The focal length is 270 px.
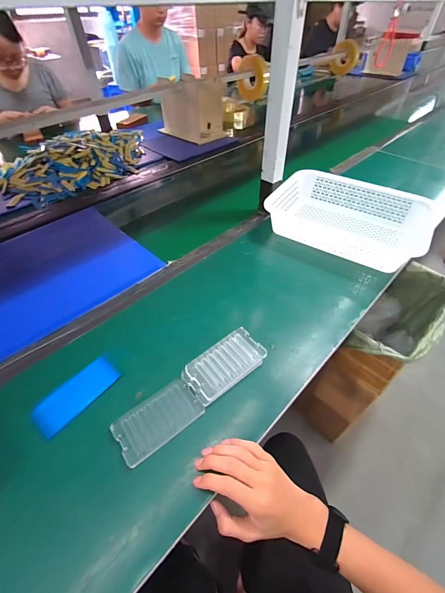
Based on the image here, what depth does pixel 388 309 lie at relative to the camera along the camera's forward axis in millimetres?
968

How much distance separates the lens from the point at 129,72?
1705 millimetres

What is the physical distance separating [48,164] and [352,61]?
2045 millimetres

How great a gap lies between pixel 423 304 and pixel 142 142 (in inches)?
48.58

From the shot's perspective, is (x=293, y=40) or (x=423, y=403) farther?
(x=423, y=403)

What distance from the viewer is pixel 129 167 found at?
1007 mm

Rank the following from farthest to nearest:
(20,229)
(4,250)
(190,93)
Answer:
(190,93) → (20,229) → (4,250)

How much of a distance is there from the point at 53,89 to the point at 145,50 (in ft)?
2.286

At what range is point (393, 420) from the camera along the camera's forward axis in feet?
4.083

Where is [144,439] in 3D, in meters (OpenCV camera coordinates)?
(-0.107, 0.197, 0.374)

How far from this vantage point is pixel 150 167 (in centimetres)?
102.8

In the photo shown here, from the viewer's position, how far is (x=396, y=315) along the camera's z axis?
955mm

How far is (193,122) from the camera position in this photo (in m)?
1.136

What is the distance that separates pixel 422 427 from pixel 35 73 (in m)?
2.349

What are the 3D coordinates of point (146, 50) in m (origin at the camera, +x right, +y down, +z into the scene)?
(-0.465, -1.518, 1.678)

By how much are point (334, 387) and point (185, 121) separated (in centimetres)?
118.6

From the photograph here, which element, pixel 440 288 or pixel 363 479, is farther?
pixel 363 479

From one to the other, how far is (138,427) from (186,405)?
72 millimetres

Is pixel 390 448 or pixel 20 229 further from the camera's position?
pixel 390 448

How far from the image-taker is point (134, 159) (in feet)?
3.446

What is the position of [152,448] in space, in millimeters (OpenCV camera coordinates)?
(-95, 206, 370)

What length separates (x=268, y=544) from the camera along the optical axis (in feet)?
1.621

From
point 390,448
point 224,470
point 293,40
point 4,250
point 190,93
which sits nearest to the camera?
point 224,470
